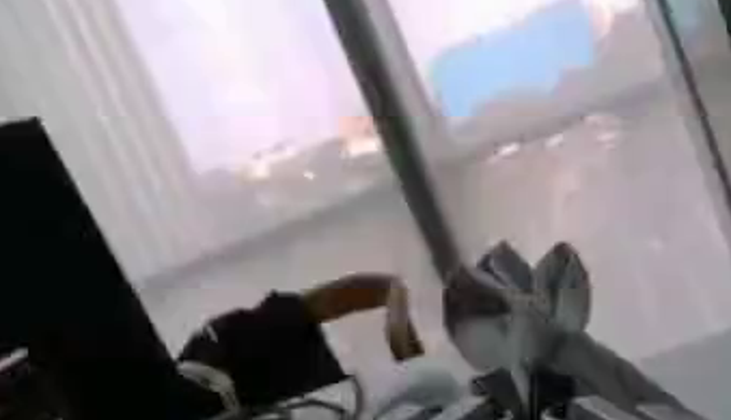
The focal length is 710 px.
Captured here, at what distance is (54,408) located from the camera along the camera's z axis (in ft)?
1.696

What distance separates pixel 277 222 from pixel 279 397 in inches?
19.27

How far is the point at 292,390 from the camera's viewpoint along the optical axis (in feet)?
5.658

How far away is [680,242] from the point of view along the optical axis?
5.380ft

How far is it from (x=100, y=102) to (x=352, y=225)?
76.7cm

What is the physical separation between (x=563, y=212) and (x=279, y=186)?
759 millimetres

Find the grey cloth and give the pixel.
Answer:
(600, 365)

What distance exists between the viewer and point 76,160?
6.958 feet

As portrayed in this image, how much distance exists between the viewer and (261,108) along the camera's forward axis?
1932 millimetres

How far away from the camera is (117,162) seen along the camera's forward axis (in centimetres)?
208.7

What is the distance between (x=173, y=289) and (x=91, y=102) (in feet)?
1.832

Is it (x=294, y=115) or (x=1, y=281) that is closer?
(x=1, y=281)

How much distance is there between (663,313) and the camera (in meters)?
1.693

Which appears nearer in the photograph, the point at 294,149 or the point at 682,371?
the point at 682,371

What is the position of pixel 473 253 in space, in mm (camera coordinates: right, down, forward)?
(282, 111, 1821)

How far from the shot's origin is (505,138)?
68.32 inches

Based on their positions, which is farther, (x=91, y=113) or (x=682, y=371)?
(x=91, y=113)

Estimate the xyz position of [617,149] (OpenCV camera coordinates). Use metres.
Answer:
(0.608, -0.146, 1.646)
